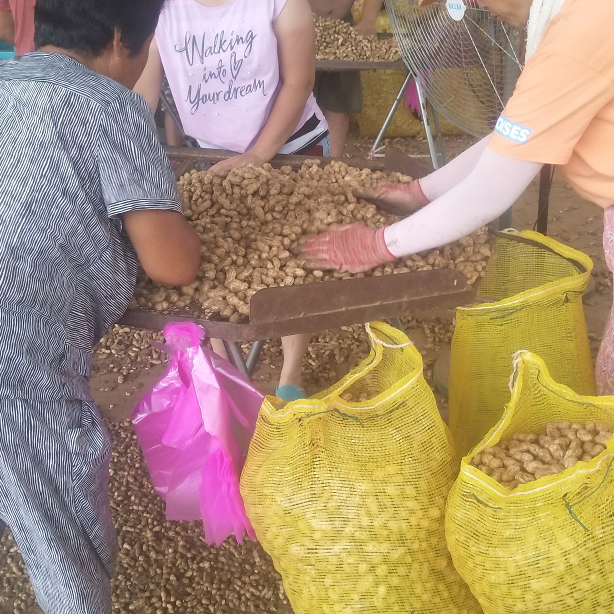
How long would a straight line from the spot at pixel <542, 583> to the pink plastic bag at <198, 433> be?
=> 0.71 m
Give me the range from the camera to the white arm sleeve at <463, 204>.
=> 1.58 m
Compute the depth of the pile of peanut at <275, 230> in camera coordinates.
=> 1.83 m
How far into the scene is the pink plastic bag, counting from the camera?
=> 1.84 m
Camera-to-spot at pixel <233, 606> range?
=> 2.15 m
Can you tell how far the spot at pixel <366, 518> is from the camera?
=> 1.50 m
